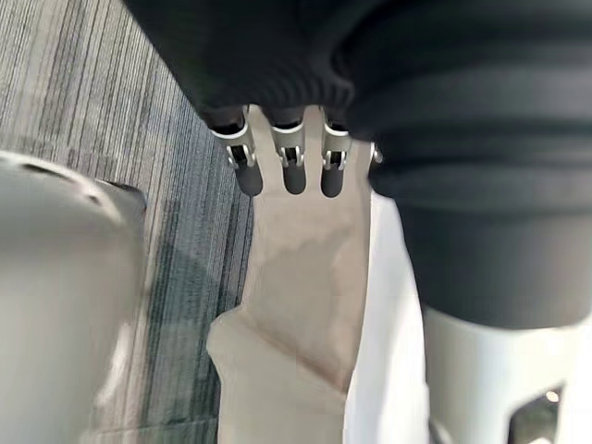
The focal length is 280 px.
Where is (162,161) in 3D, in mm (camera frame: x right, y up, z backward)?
(-263, 129, -521)

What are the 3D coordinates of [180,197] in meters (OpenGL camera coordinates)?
(-0.237, 0.064, -0.540)

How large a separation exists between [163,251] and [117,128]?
8.97 inches

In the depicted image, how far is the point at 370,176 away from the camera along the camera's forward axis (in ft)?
0.21

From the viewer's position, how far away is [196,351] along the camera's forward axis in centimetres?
56.6

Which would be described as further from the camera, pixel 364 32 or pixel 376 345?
pixel 376 345

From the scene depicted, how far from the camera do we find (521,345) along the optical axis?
52mm

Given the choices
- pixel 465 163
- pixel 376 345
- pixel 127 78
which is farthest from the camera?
pixel 127 78

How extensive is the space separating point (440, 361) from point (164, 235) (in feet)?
1.81

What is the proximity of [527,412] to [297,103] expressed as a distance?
0.351 feet

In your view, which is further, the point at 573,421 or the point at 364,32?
the point at 573,421

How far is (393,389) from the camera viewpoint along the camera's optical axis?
0.425 feet

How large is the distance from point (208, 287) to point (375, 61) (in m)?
0.59

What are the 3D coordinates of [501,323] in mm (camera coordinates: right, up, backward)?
(34, -16, -49)

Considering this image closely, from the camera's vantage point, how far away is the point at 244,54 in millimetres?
65

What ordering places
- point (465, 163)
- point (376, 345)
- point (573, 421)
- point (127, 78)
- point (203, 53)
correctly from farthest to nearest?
point (127, 78) → point (376, 345) → point (573, 421) → point (203, 53) → point (465, 163)

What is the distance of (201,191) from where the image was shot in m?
0.56

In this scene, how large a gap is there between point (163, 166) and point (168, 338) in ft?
1.07

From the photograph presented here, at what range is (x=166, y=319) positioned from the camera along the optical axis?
0.54 meters

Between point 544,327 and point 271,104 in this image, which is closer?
point 544,327

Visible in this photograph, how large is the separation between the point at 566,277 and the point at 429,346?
0.03 metres

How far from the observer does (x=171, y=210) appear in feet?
1.75

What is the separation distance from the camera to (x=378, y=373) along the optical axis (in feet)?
0.44
